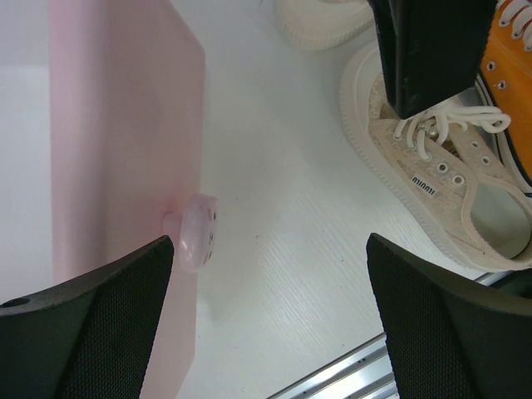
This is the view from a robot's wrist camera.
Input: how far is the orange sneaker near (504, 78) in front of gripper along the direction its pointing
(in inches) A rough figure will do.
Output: 7 in
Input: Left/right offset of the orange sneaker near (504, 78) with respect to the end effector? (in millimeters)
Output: 195 mm right
